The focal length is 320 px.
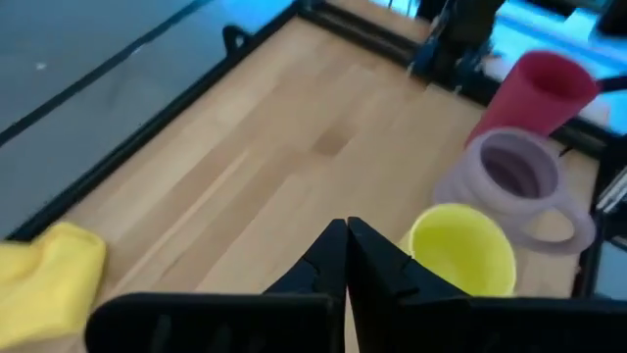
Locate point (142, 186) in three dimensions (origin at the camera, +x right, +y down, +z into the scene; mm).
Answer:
(-285, 12, 517)

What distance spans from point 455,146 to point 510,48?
52.9cm

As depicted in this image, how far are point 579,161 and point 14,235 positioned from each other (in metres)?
0.951

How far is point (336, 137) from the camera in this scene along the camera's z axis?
0.592 metres

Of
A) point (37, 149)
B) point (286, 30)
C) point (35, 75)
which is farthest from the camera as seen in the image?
point (35, 75)

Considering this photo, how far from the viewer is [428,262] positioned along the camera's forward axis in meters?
0.313

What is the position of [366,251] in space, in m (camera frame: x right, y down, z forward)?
(0.013, 0.018, 0.080)

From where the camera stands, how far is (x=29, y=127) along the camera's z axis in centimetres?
154.6

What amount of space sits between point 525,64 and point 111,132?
1.758m

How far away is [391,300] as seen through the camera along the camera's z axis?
0.062 metres

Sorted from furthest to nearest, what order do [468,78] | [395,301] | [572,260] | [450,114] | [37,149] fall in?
[37,149] → [468,78] → [572,260] → [450,114] → [395,301]

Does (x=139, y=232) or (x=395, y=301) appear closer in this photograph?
(x=395, y=301)

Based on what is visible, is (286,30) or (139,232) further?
(286,30)

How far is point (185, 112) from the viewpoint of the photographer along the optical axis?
596 millimetres

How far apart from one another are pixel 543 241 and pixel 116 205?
1.897 feet

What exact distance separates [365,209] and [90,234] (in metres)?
0.406

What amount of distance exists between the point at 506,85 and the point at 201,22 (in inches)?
84.68

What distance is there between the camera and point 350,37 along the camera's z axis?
2.396 feet

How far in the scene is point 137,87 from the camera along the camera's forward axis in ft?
5.639

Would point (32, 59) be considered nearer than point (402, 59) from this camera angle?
No

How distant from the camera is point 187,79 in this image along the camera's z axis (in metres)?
1.763

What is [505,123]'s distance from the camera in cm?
34.1

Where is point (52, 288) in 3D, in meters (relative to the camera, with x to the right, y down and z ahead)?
(-0.338, 0.140, 0.401)
